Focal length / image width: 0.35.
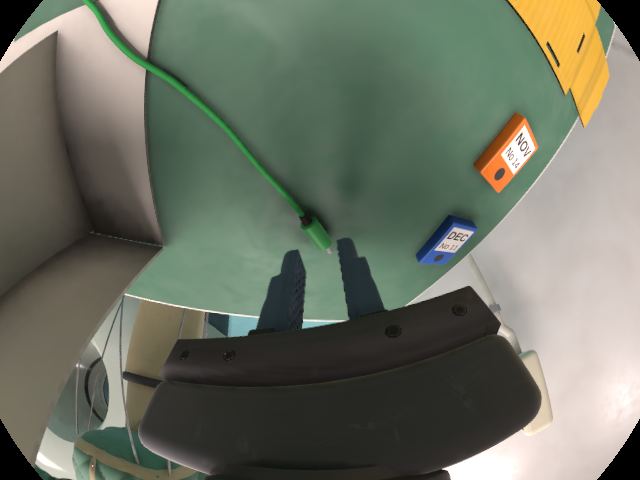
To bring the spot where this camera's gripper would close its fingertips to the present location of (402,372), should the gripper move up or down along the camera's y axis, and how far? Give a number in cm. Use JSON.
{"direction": "down", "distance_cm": 1.9}

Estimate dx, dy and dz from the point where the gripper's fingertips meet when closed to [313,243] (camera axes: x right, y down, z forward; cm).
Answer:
(-0.6, -0.9, 1.7)

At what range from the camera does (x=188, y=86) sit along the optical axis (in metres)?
0.080

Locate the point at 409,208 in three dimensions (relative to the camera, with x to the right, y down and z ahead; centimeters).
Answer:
(7.1, -2.5, 16.5)

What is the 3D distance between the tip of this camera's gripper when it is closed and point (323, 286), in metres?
0.098

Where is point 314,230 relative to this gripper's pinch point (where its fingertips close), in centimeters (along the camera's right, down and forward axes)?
(-0.4, -1.8, 0.2)

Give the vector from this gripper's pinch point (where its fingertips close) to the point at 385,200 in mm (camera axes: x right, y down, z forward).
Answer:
(48, -41, 4)

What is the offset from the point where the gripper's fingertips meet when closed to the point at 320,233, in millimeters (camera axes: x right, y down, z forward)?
(0, -16, 7)

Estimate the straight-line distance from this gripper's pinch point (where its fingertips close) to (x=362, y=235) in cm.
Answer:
5.0

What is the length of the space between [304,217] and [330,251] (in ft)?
0.149

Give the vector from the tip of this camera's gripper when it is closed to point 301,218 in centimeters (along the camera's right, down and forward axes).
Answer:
(-1.3, -2.6, -0.3)

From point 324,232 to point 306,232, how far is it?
15mm

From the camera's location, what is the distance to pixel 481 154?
12.7 centimetres

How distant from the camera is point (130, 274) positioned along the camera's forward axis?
0.109 metres

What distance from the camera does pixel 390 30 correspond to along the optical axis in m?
0.070

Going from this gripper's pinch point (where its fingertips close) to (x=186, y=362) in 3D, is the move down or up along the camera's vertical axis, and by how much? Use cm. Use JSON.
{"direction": "down", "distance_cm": 3.1}

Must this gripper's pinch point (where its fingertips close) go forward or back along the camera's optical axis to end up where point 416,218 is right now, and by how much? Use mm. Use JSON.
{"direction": "forward", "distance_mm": 23}

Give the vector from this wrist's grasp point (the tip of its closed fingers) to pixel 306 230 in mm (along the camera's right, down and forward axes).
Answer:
(-10, -18, 1)

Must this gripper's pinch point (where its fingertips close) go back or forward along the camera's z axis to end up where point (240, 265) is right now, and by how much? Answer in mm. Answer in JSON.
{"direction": "forward", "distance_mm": 44}
